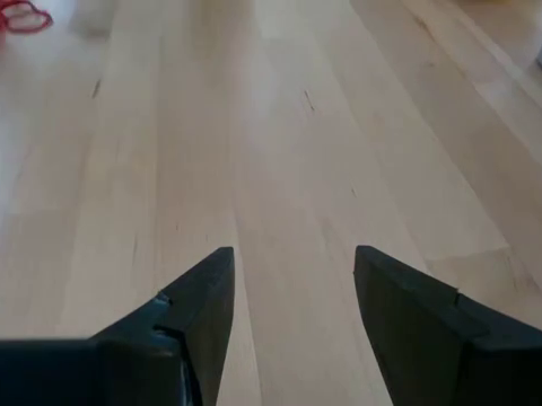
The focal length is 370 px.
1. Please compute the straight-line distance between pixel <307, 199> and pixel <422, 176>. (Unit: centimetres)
Straight line: 7.2 cm.
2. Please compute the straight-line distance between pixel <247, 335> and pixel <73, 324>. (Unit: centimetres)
Straight line: 8.6 cm.
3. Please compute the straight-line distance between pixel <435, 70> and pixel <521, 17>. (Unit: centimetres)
Straight line: 12.1 cm.
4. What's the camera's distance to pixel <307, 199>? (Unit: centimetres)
Around 22.0 cm.
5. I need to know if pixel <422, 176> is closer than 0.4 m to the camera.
Yes
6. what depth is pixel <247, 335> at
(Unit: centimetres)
It's roughly 17.2 cm from the lens.
